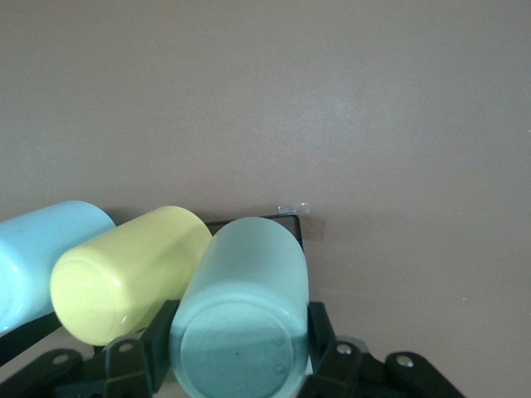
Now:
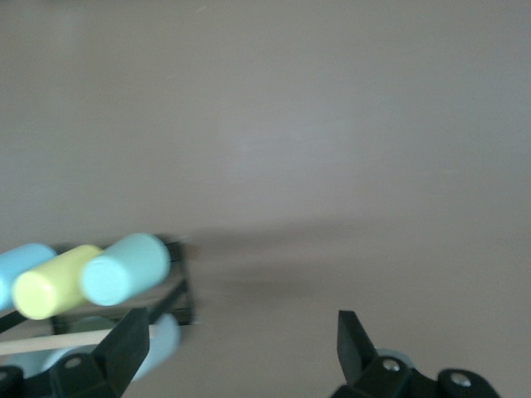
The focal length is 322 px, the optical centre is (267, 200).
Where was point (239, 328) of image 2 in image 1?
[377, 348]
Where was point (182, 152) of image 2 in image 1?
[307, 70]
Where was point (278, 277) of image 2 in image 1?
[445, 272]
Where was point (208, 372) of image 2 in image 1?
out of view
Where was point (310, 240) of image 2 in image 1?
[501, 216]
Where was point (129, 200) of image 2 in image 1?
[218, 144]
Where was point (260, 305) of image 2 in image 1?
[414, 314]
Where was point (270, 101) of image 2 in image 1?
out of view
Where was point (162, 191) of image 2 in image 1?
[270, 132]
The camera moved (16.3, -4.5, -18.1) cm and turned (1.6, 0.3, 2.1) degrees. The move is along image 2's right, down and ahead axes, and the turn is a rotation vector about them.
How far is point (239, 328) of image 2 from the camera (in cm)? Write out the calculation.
Same point in image 1: (377, 348)
Lens distortion: small
Corrected for the turn = (377, 348) rotated by (-1.6, -0.3, -2.1) degrees = (382, 355)
Shift in x = 382 - 239 = 143 px
Pixels from centre = 382 - 267 = 115 px
Depth = (focal length * move right - pixels from centre * move ahead) / shift = (322 * 16.3 - 115 * (-18.1)) / 143 = (5248.6 - (-2081.5)) / 143 = 7330.1 / 143 = 51.3 cm
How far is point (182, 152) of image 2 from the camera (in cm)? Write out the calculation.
Same point in image 1: (307, 70)
Lens distortion: small
Corrected for the turn = (307, 70) rotated by (-1.6, -0.3, -2.1) degrees = (300, 79)
Shift in x = 300 - 182 = 118 px
Pixels from centre = 300 - 267 = 33 px
Depth = (focal length * move right - pixels from centre * move ahead) / shift = (322 * 16.3 - 33 * (-18.1)) / 118 = (5248.6 - (-597.3)) / 118 = 5845.9 / 118 = 49.5 cm
